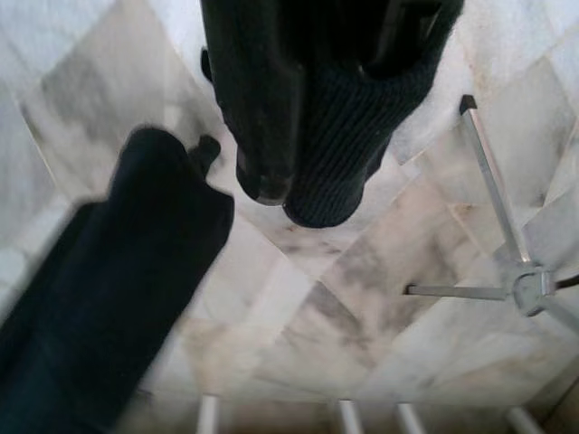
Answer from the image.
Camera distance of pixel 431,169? From where the picture was taken, pixel 431,169 is about 765mm away.
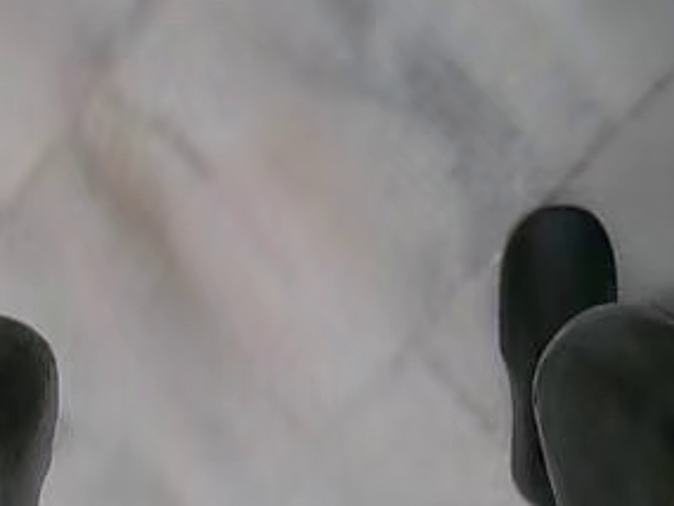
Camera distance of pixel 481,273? From where the picture was taken, pixel 481,273 is about 616mm away.
